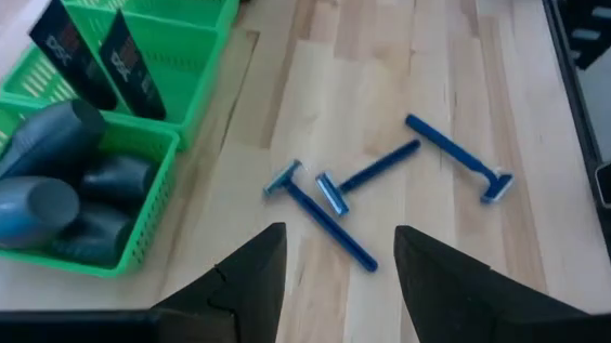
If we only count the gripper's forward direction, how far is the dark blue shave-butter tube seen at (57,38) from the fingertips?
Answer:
roughly 18.2 cm
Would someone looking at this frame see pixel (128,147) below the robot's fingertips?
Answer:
no
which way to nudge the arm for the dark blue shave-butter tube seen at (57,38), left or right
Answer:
left
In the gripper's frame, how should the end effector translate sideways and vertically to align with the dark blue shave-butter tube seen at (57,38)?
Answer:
left by 19.9 cm / up by 6.5 cm
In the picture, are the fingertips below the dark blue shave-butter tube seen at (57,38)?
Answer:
yes
